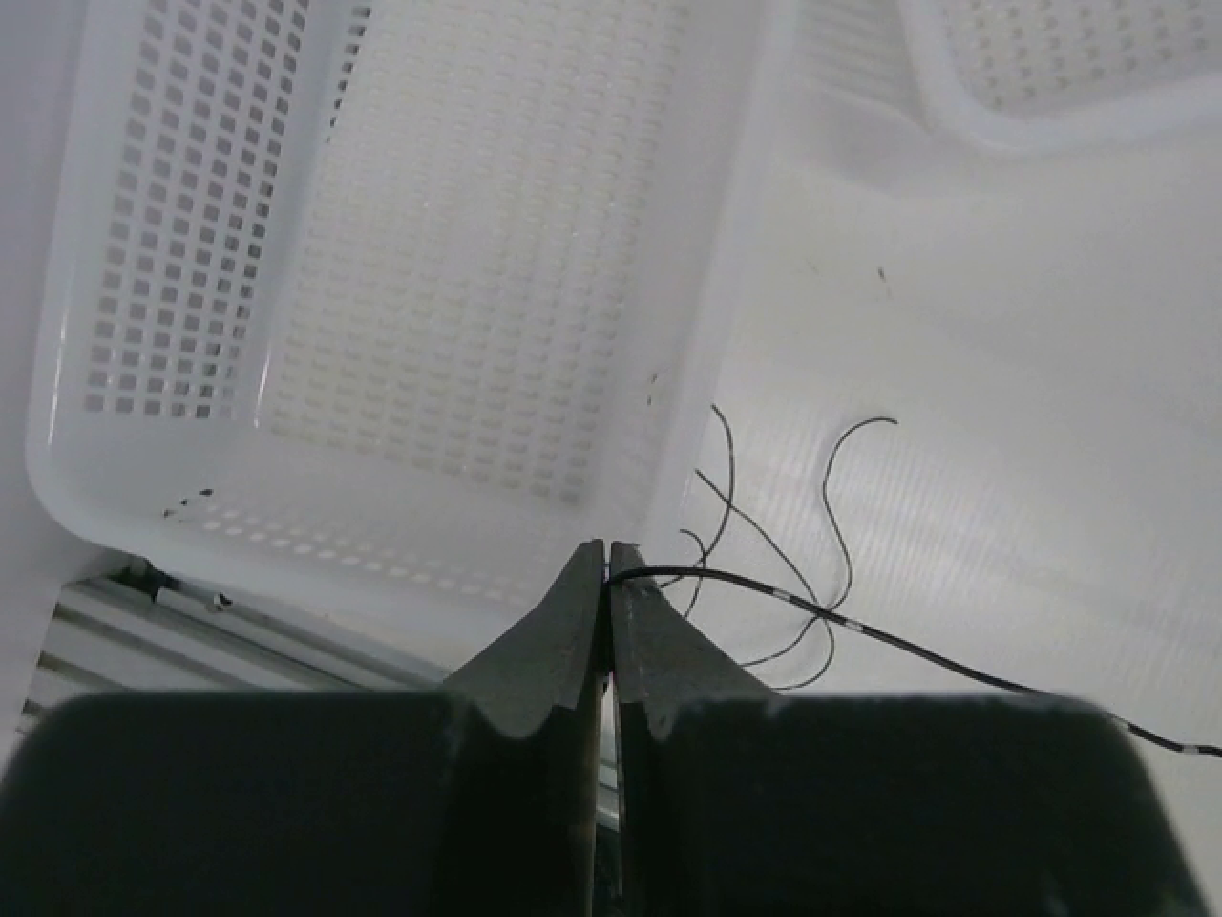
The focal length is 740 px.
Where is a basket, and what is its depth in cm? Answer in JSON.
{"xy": [392, 272], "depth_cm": 39.0}
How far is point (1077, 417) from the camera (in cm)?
36.0
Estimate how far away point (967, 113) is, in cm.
26.1
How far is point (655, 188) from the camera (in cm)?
37.1
